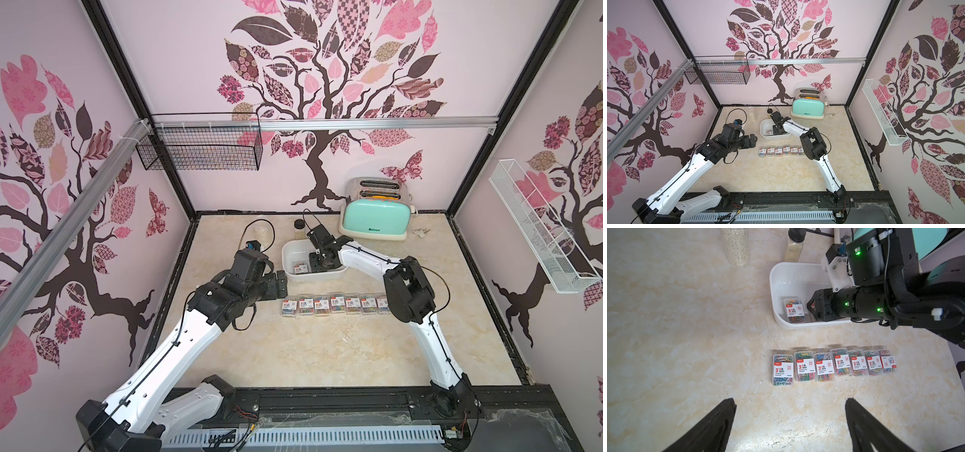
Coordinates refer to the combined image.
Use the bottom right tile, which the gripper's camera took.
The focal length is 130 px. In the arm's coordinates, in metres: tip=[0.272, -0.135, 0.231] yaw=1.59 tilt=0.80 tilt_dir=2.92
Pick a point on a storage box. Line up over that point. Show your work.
Storage box: pixel (791, 278)
Spot straight below the gripper: (765, 387)
Offset right in the picture ≈ 0.059 m
Offset up in the picture ≈ 0.279 m
Picture right, in the arm's axes = (cos(yaw), sin(yaw)) = (cos(1.59), sin(1.59)) = (-0.019, 1.000)
Picture up, in the arm's axes = (-sin(yaw), cos(yaw)) = (-1.000, -0.019)
Move = offset right · picture right + offset up · picture up = 0.059 · (-0.019, 1.000) + 0.279 · (-1.000, -0.019) = (-0.280, 0.054) m
New position = tip + move = (0.272, -0.135) + (-0.280, 0.054) = (-0.008, -0.081) m
Distance to move = √((-0.280)² + 0.054²) = 0.285 m
Already lined up (within 0.02 m)? 0.285 ≥ 0.02, so no
